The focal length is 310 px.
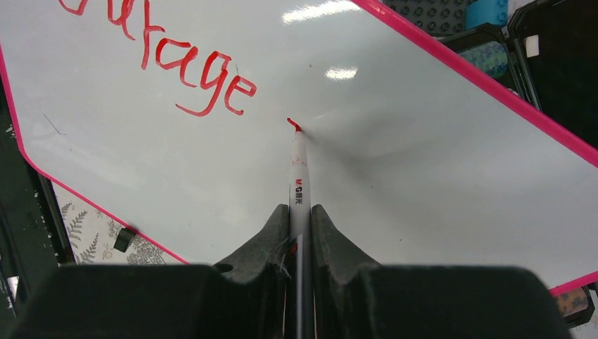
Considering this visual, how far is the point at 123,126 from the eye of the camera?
0.763 feet

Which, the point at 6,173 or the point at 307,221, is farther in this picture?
the point at 6,173

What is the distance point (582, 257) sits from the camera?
0.572 feet

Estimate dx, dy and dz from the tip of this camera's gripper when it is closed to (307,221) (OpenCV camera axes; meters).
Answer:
(0.003, 0.002, -0.019)

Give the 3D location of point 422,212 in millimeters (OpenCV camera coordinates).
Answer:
(75, 25, 189)

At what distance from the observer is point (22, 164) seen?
34.7 cm

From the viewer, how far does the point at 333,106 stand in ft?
0.550

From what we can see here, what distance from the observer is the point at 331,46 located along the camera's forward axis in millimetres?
150

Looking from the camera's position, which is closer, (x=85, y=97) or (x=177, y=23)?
(x=177, y=23)

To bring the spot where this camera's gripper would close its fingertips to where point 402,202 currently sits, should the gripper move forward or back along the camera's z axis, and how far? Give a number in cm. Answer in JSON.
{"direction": "forward", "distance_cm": 4.0}

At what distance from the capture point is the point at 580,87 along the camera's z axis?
12.15 inches

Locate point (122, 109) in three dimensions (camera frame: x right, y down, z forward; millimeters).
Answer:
(-132, -47, 222)

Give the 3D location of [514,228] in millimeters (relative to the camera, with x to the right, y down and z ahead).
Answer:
(124, 32, 176)

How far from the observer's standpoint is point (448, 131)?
15.6cm

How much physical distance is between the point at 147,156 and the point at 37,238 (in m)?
0.228

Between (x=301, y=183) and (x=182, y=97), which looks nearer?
(x=301, y=183)

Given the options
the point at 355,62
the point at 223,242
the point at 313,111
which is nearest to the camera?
the point at 355,62

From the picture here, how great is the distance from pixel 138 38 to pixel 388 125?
157 mm

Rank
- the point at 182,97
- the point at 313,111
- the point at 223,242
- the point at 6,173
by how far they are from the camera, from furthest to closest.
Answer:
1. the point at 6,173
2. the point at 223,242
3. the point at 182,97
4. the point at 313,111

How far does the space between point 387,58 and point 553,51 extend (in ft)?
0.930

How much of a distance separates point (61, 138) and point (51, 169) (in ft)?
0.193

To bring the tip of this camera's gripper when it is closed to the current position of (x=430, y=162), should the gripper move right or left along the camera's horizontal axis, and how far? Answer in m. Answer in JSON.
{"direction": "right", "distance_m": 0.072}

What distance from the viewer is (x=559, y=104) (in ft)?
1.032

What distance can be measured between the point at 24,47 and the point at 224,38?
0.164m

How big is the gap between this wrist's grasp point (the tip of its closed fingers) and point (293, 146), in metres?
0.038

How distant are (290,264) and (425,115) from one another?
0.333ft

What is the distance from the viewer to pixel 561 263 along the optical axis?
0.592 feet
